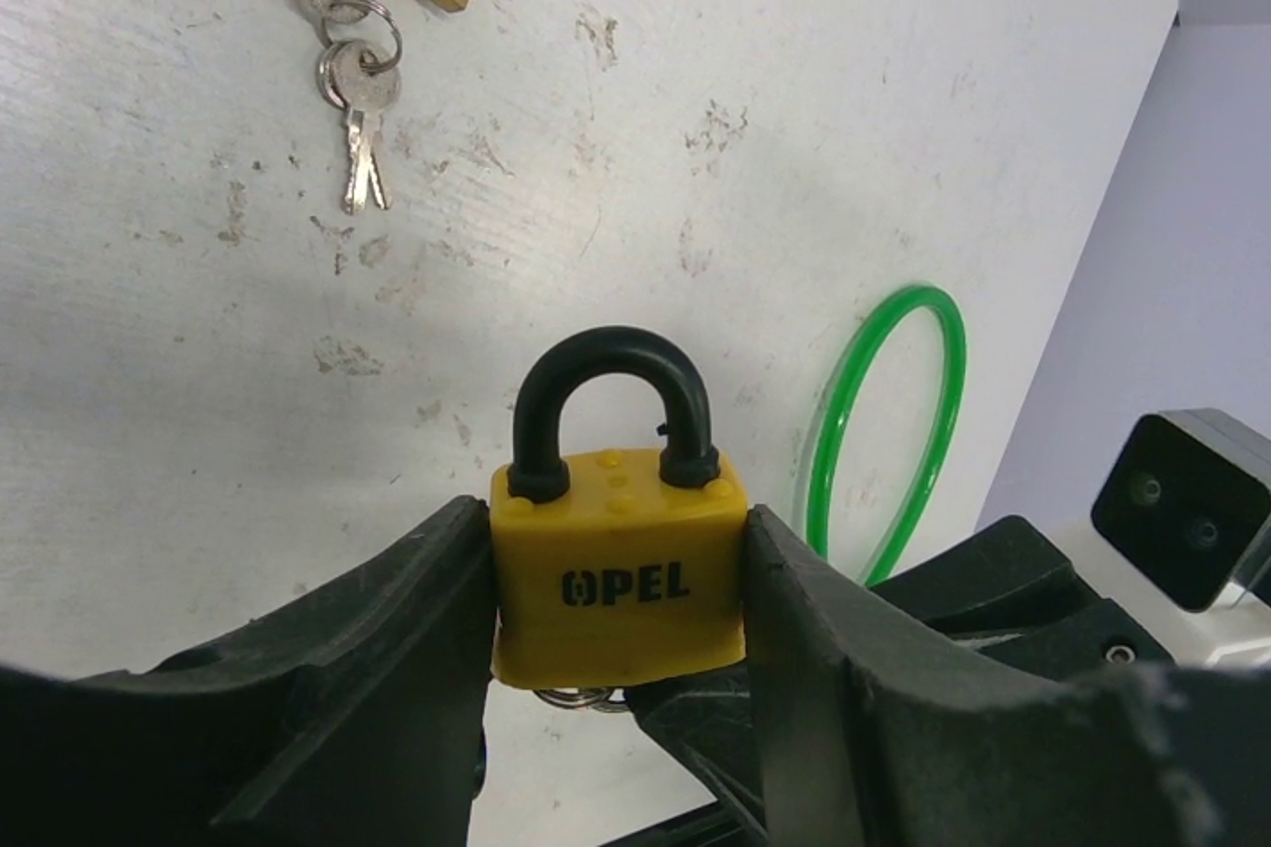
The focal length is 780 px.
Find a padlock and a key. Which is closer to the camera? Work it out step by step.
Padlock: at (617, 524), depth: about 12.7 cm
Key: at (370, 92), depth: about 20.5 cm
Compare the depths: 12.7 < 20.5
Answer: padlock
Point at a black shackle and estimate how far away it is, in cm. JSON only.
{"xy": [601, 351], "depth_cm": 12.5}
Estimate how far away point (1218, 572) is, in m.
0.191
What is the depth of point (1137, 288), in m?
0.701
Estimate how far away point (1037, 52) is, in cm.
49.6
